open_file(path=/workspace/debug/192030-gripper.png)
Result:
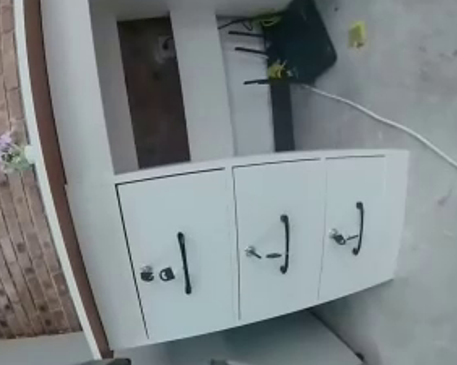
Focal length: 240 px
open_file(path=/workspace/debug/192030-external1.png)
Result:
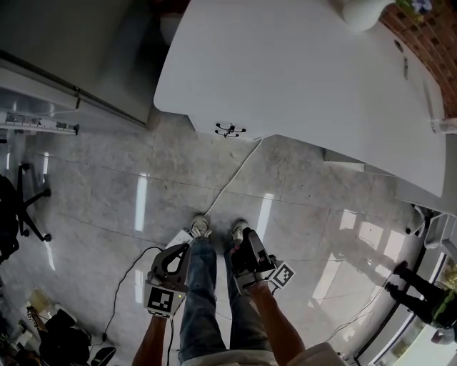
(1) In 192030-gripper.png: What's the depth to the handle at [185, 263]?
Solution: 377 millimeters
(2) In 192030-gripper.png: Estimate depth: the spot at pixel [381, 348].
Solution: 587 millimeters
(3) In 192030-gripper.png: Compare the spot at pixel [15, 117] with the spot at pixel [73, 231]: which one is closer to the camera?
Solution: the spot at pixel [73, 231]
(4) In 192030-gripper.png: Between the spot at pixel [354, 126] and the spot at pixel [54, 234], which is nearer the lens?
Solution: the spot at pixel [54, 234]
